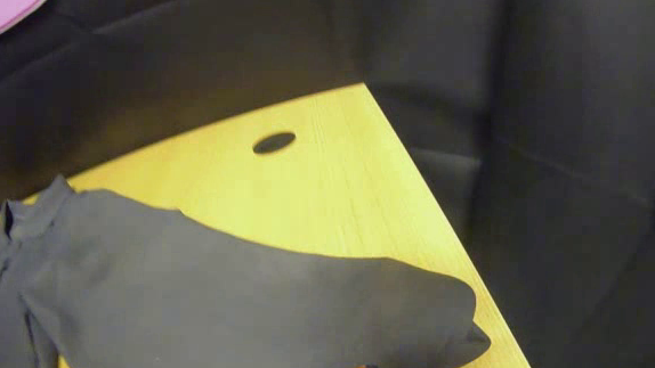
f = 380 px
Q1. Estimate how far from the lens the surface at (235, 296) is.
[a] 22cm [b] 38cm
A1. a

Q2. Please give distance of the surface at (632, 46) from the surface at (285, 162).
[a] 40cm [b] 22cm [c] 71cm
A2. a

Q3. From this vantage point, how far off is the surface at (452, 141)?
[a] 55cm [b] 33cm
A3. a

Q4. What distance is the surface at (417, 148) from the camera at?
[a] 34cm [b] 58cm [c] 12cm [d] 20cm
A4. b

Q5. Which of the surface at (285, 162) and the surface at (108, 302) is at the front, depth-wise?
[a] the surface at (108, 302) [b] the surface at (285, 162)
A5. a

